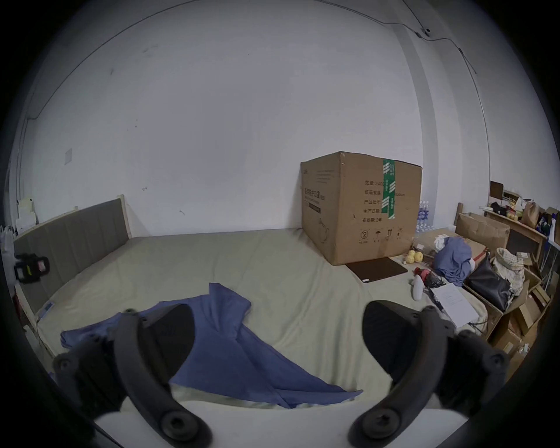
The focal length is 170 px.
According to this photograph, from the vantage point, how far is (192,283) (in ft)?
1.911

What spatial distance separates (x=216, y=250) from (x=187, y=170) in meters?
0.656

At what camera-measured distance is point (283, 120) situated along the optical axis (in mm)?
1058

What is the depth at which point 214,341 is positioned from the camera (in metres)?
0.335

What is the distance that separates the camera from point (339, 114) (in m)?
1.079

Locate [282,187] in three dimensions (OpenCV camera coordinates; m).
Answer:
(0.016, -0.276, 1.208)

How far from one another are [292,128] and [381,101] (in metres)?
0.938

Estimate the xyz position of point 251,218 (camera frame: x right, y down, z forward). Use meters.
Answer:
(-0.213, -0.044, 1.236)

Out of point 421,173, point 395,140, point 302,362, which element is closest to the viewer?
point 302,362

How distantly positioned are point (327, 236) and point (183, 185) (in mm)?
1061

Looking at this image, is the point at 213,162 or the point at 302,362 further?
the point at 213,162

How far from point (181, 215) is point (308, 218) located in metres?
0.957

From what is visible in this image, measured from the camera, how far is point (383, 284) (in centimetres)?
54.7

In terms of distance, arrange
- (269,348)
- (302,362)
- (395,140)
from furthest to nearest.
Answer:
(395,140) → (269,348) → (302,362)

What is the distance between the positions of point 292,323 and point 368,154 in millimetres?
1393

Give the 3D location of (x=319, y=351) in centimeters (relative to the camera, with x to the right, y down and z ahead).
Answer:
(9.6, 30.9, 32.1)

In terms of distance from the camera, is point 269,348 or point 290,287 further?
point 290,287

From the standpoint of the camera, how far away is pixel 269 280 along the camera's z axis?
0.626m

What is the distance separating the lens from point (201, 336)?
0.346 m

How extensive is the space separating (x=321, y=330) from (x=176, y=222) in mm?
1246

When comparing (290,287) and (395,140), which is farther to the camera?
(395,140)

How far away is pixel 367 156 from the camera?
1.985 ft

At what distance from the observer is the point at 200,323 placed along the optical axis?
1.268 feet
